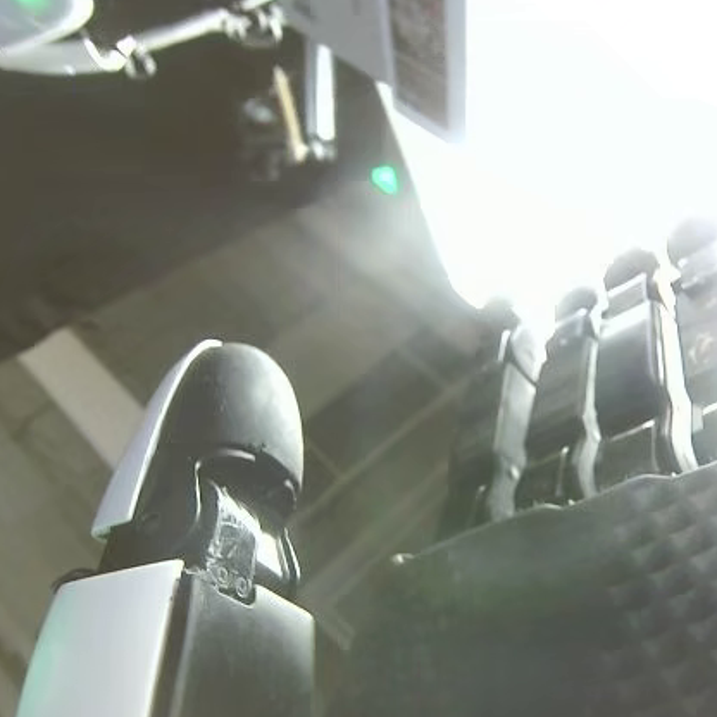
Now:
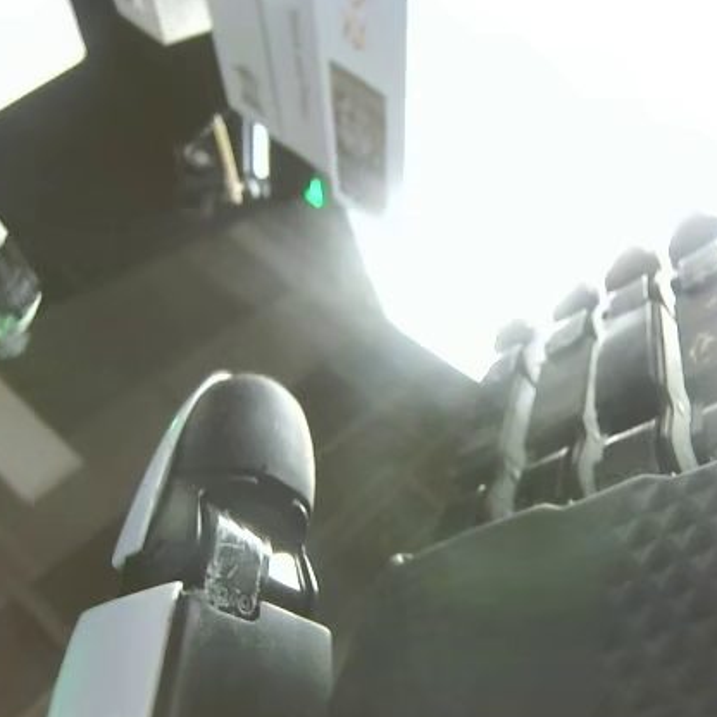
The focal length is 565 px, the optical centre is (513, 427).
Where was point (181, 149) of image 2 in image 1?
[244, 104]
